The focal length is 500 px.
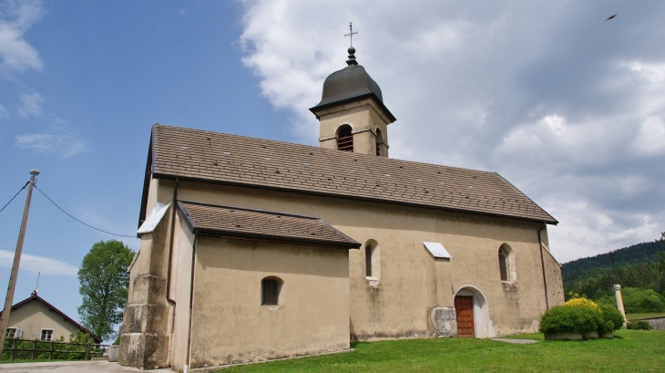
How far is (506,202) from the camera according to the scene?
944 inches

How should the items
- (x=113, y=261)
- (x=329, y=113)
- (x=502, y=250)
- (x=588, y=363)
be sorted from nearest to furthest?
(x=588, y=363), (x=502, y=250), (x=329, y=113), (x=113, y=261)

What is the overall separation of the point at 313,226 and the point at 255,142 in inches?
239

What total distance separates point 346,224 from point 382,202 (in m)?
1.88

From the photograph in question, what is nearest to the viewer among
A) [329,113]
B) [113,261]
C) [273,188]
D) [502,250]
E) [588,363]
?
[588,363]

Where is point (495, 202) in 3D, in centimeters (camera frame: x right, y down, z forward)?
(772, 74, 2367)

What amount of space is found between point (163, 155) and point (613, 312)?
16.6 m

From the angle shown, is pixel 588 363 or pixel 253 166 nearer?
pixel 588 363

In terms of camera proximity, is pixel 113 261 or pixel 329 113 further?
pixel 113 261

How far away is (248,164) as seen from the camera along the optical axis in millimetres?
19531

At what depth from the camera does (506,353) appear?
1342 centimetres

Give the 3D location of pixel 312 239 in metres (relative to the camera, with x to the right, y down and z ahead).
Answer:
(-0.65, 1.68, 15.90)

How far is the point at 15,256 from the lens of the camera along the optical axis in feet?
54.9

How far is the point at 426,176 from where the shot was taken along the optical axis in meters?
24.0

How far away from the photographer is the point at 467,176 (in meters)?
25.6

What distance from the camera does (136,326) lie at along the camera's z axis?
1501cm

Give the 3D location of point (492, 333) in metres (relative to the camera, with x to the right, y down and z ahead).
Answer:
(6.75, 6.19, 21.06)

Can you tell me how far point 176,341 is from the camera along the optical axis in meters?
14.7

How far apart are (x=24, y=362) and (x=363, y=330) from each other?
479 inches

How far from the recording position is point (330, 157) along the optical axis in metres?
22.9

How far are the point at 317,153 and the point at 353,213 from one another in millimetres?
4154

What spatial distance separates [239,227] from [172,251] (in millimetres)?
2848

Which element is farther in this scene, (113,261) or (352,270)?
(113,261)
